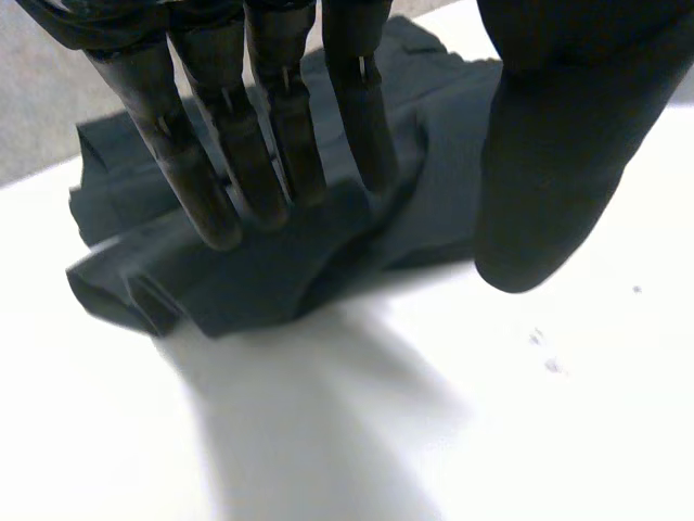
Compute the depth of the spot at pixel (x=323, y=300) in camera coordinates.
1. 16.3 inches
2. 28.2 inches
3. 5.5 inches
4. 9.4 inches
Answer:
1.
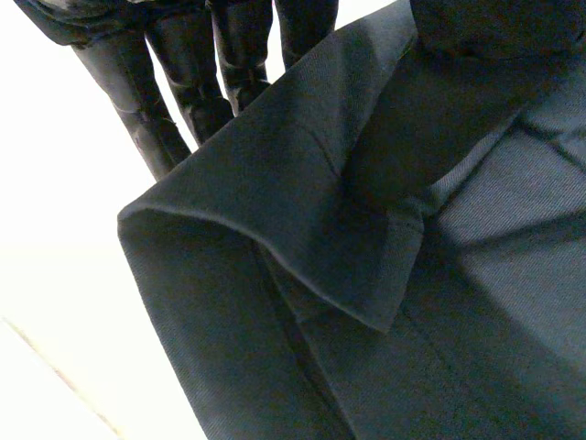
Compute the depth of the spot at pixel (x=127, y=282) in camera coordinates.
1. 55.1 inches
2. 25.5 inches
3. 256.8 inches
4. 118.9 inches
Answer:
2.
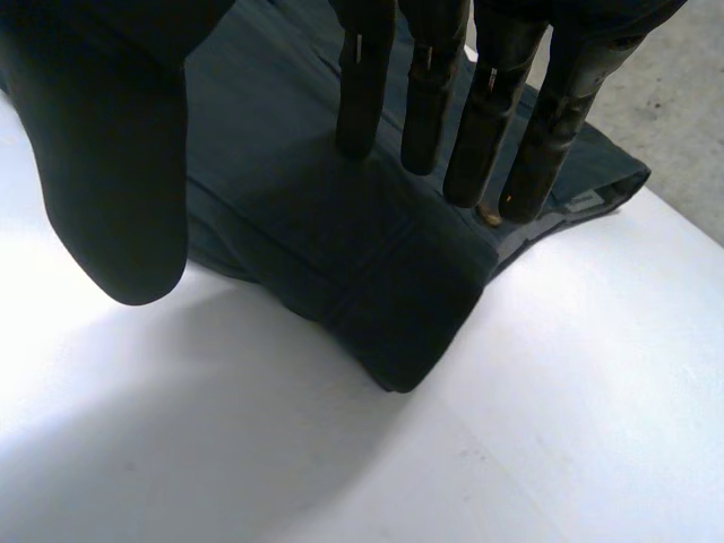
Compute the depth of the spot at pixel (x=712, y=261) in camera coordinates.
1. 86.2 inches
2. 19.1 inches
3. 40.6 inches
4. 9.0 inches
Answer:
2.
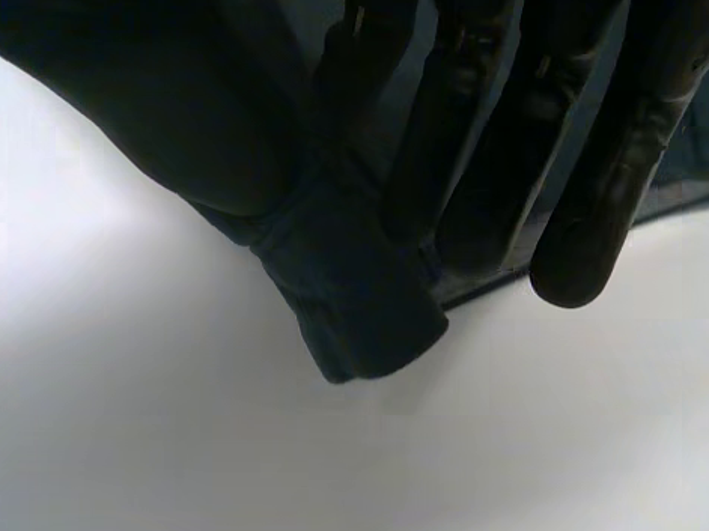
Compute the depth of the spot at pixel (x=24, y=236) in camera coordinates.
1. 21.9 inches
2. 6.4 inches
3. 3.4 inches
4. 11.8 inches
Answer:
4.
